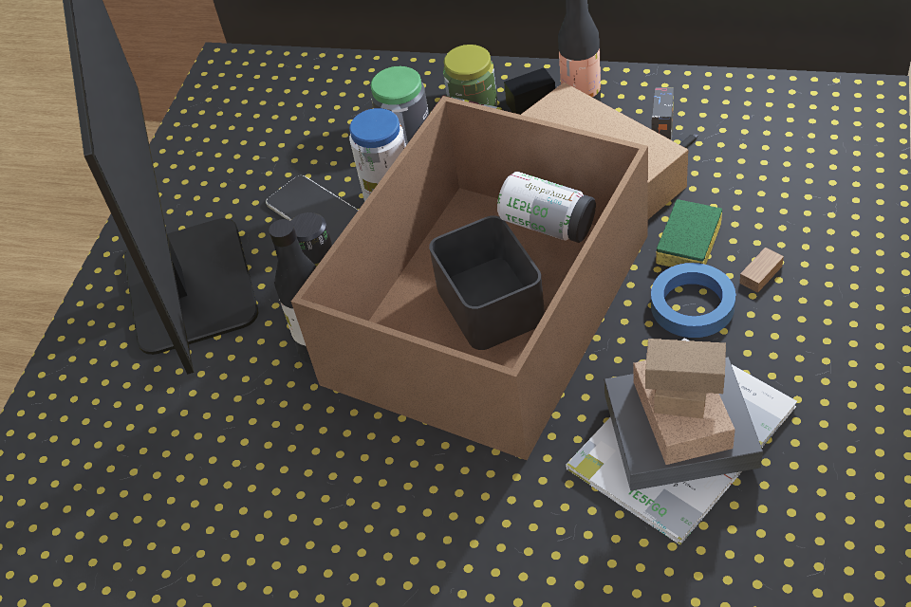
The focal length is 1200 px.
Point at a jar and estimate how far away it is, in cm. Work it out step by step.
Pixel: (546, 207)
Edges: (538, 230), (553, 183)
Size in pixels = √((553 - 538)² + (230 - 183)²) = 49 px
Physical size ≈ 6.4 cm
Distance from the camera = focal length · physical size / size in pixels = 1200 · 6.4 / 49 = 156.7 cm
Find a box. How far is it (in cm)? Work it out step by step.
Pixel: (685, 366)
Edges: (646, 363), (724, 368)
Size in pixels = √((724 - 646)² + (368 - 363)²) = 78 px
Physical size ≈ 8.5 cm
Distance from the camera = focal length · physical size / size in pixels = 1200 · 8.5 / 78 = 130.8 cm
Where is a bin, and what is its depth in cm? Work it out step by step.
Pixel: (486, 278)
Edges: (465, 226), (513, 337)
Size in pixels = √((513 - 465)² + (337 - 226)²) = 121 px
Physical size ≈ 16.6 cm
Distance from the camera = focal length · physical size / size in pixels = 1200 · 16.6 / 121 = 164.6 cm
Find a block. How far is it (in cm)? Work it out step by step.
Pixel: (528, 90)
Edges: (505, 103), (546, 72)
Size in pixels = √((546 - 505)² + (103 - 72)²) = 51 px
Physical size ≈ 7.9 cm
Distance from the camera = focal length · physical size / size in pixels = 1200 · 7.9 / 51 = 185.9 cm
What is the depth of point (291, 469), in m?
1.494
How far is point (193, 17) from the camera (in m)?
2.743
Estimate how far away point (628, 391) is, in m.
1.454
